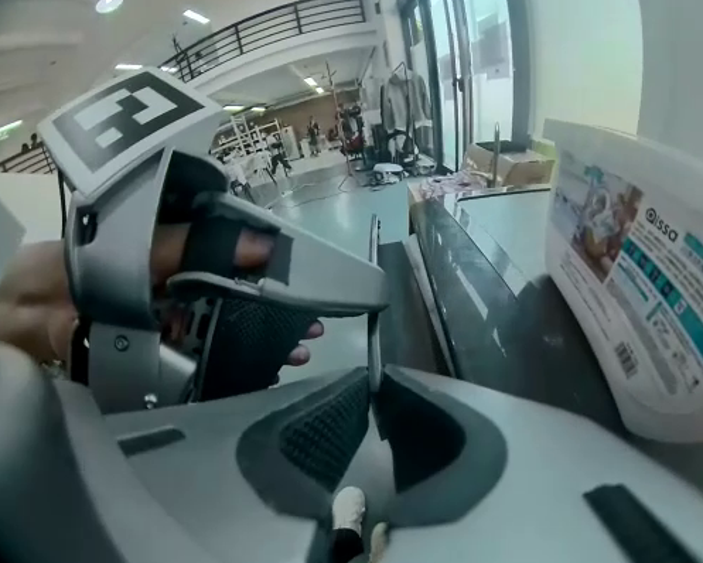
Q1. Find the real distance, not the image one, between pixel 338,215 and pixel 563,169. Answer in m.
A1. 2.312 meters

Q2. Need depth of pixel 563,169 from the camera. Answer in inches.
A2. 2.7 inches

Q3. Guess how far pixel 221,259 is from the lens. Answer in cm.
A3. 8.0 centimeters

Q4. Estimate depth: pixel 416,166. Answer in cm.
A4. 260.3 centimeters

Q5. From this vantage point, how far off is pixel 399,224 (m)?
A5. 1.808 meters

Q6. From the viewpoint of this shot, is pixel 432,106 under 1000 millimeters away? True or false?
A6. False

